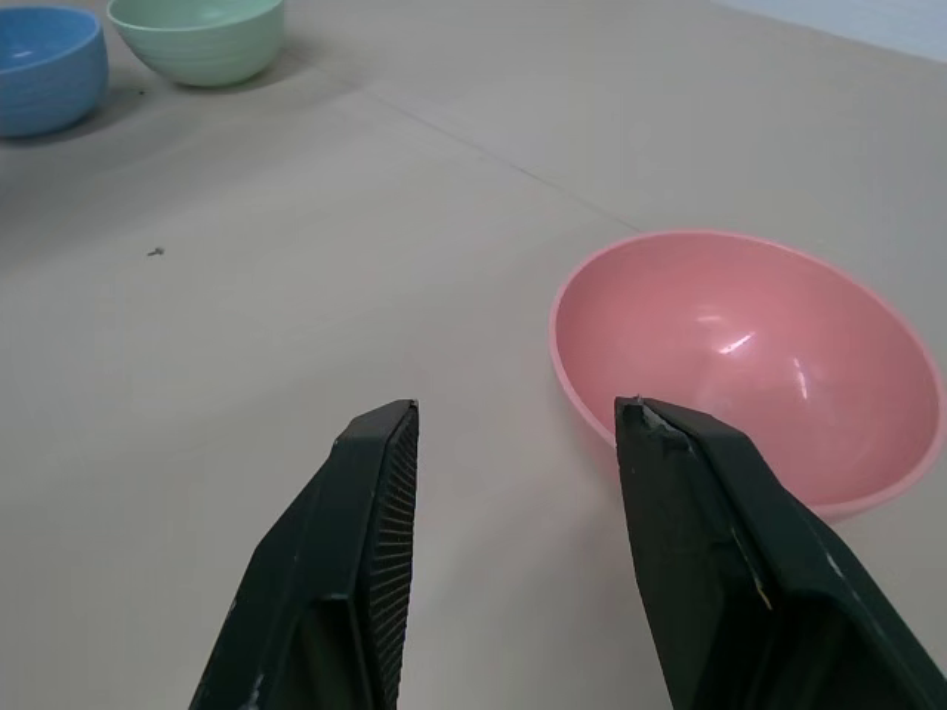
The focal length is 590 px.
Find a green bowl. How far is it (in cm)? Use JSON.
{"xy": [212, 51], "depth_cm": 42.2}
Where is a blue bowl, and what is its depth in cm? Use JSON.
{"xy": [54, 65], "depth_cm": 38.0}
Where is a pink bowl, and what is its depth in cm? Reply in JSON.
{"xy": [734, 326], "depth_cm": 25.7}
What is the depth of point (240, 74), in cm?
45.0
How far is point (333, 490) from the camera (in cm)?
6.8
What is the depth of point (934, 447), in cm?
16.7
